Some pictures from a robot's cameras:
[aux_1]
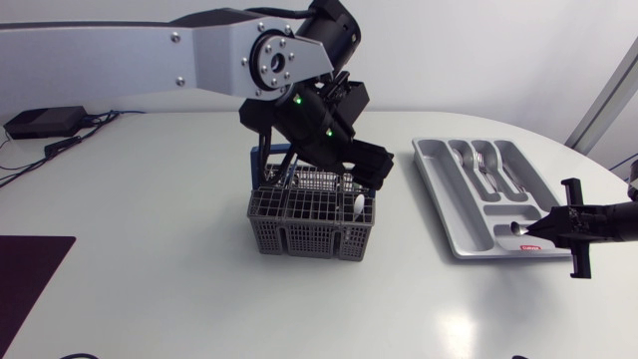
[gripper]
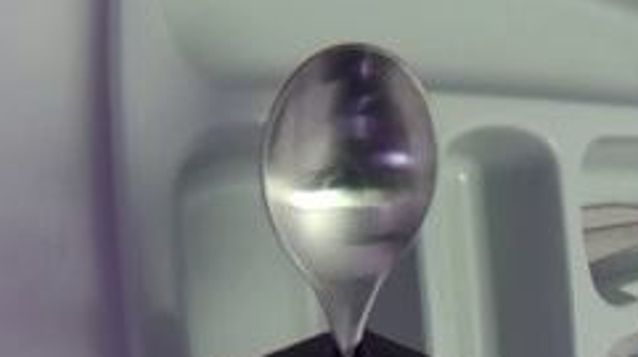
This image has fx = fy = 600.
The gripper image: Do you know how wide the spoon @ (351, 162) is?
3 centimeters.

